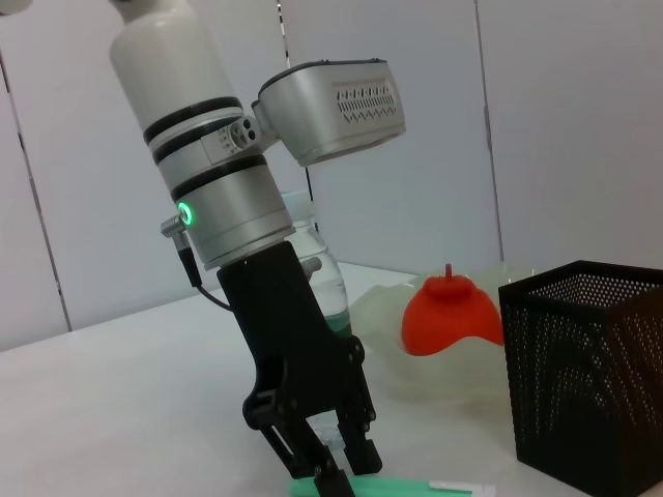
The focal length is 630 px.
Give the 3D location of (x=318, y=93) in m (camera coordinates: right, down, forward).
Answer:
(-0.010, -0.075, 0.299)

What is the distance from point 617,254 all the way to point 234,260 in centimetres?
42.5

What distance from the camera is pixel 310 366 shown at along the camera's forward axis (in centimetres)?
32.6

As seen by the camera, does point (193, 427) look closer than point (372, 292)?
Yes

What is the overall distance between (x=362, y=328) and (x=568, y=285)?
0.213m

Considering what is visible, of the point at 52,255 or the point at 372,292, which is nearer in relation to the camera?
the point at 372,292

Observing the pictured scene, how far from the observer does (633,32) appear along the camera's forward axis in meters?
0.532

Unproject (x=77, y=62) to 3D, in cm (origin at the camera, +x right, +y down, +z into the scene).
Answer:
(-34.4, -24.7, 83.4)

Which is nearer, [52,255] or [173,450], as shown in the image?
[173,450]

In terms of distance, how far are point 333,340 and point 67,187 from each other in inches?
25.21

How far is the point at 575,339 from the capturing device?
32.0 cm

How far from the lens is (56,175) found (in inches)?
33.04

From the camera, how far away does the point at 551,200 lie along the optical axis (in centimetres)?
64.6

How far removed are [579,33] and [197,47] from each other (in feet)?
1.300

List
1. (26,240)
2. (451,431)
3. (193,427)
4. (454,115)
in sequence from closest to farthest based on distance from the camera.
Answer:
(451,431), (193,427), (454,115), (26,240)

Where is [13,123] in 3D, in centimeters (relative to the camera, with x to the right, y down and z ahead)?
(-41.3, -16.1, 80.6)

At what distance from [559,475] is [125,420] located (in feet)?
1.171

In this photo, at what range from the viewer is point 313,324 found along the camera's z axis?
12.95 inches

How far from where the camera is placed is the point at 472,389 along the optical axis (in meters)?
0.479

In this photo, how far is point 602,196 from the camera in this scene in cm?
59.9

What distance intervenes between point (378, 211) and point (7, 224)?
0.491 m

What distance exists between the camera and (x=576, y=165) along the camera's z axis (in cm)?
61.1

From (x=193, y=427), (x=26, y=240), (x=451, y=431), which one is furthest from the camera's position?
(x=26, y=240)
